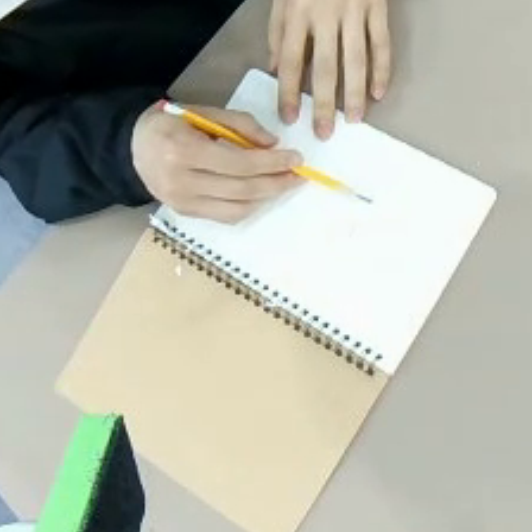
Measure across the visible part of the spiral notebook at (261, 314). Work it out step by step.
Real size ~ 28.1 cm
Opposite edges: (164, 471), (374, 132)
Size in the image = sqrt((374 - 164)**2 + (471 - 132)**2) = 399 px
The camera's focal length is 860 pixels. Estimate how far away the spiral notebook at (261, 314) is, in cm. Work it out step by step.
Distance from the camera = focal length * real size / size in the image = 860 * 28.1 / 399 = 60.6 cm
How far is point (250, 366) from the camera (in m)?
0.574
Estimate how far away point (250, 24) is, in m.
0.661
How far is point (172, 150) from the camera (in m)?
0.557
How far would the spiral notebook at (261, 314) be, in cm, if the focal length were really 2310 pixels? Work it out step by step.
Distance from the camera = focal length * real size / size in the image = 2310 * 28.1 / 399 = 162.7 cm
